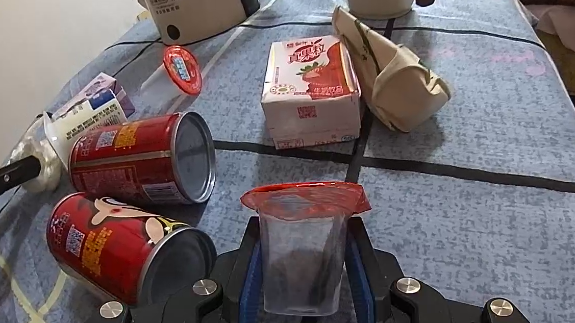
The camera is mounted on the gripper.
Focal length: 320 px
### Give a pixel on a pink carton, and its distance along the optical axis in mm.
(310, 92), 168 mm

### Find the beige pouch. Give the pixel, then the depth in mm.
(392, 82), 156 mm

